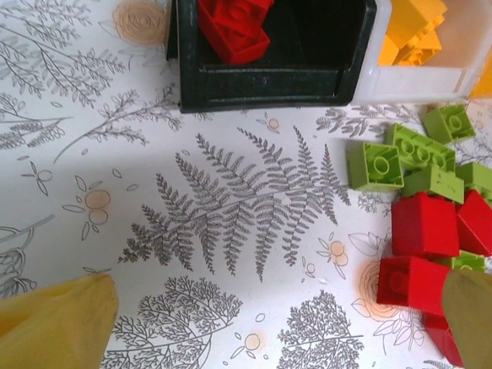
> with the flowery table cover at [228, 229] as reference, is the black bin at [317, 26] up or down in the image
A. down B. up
B.
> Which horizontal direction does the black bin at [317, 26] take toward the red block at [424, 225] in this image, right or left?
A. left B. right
B.
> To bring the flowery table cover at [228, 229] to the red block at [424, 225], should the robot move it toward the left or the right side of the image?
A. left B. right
B.
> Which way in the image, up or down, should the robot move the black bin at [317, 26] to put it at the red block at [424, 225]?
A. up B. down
B.
